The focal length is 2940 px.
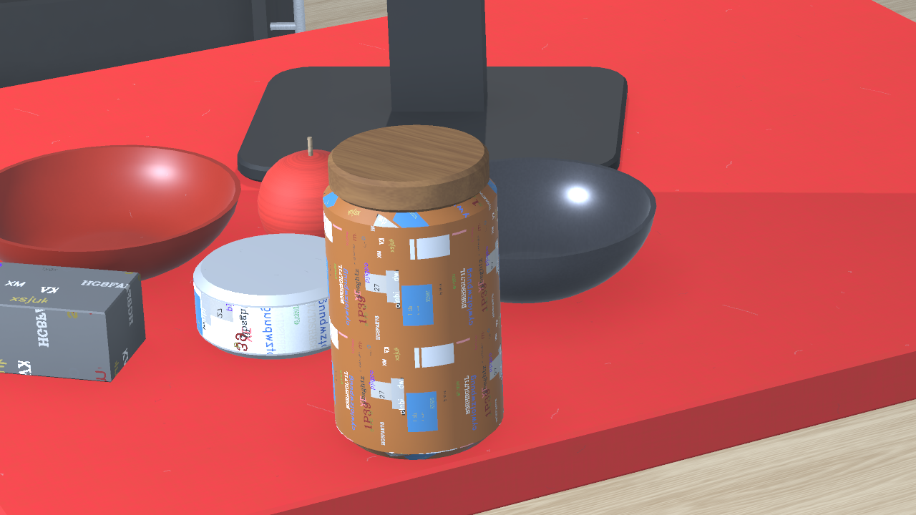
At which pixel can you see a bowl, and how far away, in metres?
[114,208], 1.621 metres

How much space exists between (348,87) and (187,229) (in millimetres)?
223

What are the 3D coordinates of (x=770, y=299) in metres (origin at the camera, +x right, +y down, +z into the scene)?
(0.160, 0.021, 1.507)

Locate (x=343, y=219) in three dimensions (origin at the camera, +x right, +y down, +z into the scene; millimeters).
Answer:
(-51, -17, 1317)

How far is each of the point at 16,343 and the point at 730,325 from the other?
35.6 cm

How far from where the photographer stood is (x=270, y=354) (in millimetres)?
1455

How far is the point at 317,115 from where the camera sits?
1741 millimetres

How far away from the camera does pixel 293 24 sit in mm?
2990

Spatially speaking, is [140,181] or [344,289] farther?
[140,181]

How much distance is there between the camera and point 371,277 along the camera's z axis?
1.318 meters

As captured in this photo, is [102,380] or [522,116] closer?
[102,380]

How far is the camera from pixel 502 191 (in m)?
1.582

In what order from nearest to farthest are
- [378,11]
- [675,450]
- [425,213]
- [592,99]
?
[425,213]
[675,450]
[592,99]
[378,11]

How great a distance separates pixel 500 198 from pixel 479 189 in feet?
0.857

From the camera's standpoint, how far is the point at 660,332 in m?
1.474

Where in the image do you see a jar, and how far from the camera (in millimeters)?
[413,291], 1317 millimeters

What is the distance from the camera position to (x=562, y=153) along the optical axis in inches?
65.87

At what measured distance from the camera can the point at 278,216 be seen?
1.550 metres

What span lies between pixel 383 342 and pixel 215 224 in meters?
0.228
